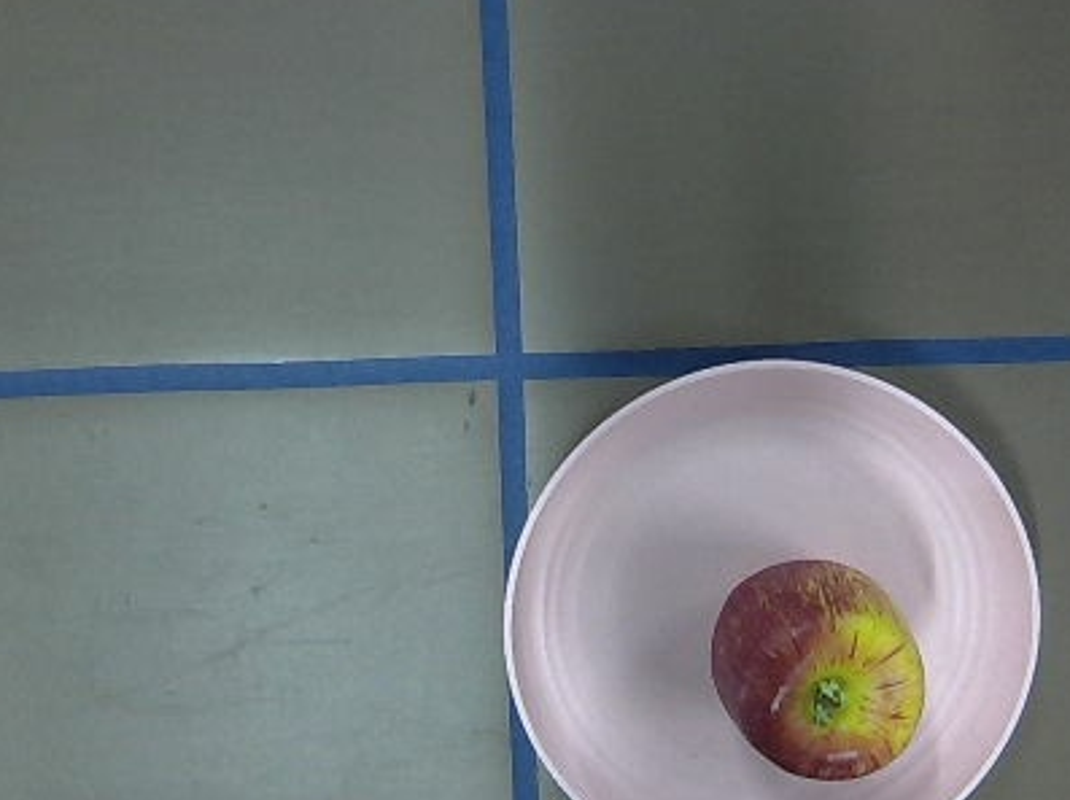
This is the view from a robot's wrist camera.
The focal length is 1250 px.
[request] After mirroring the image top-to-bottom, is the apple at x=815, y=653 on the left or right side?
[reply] Right
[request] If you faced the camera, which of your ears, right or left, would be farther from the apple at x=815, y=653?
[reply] Right
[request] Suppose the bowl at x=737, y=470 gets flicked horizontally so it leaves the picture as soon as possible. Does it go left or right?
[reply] Right
